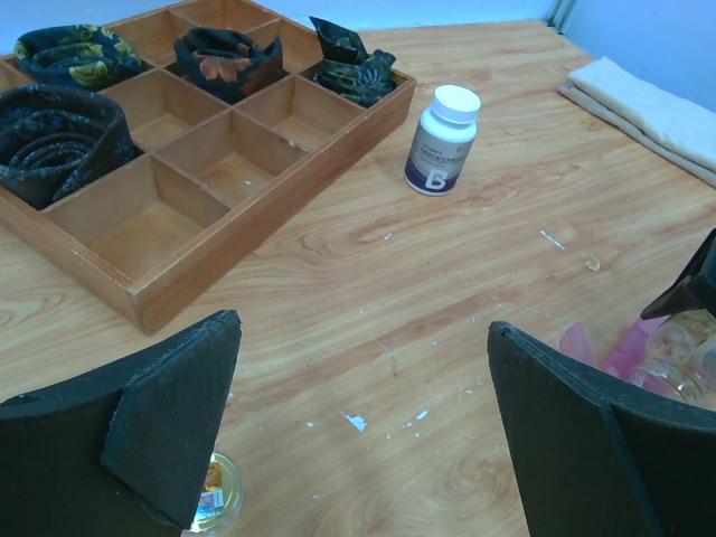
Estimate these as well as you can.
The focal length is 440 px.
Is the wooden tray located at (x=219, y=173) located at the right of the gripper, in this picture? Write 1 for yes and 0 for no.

0

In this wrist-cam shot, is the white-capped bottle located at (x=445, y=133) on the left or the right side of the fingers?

right

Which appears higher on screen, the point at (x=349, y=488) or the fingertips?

the fingertips

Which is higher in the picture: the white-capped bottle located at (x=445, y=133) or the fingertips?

the white-capped bottle located at (x=445, y=133)

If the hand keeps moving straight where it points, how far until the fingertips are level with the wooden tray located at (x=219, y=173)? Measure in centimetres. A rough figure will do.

22 cm

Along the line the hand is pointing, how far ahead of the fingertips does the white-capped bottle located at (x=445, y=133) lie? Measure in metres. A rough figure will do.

0.24 m

